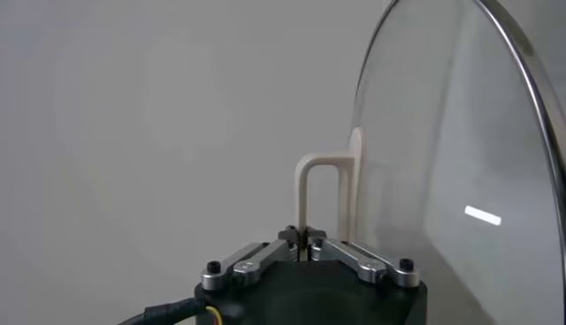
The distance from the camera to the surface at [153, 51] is 61 centimeters.
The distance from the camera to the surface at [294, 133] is 61 centimeters.
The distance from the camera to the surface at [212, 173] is 64 centimeters.
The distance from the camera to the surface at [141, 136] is 65 centimeters.
